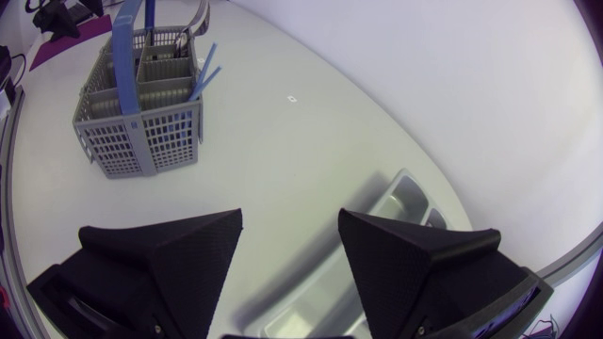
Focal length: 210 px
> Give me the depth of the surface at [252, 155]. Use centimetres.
It's about 32.6 cm away.
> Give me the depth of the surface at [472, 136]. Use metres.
It's 0.425 m away.
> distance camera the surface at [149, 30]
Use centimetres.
The depth is 24.8 cm.
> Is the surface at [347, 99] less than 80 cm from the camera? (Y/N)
Y
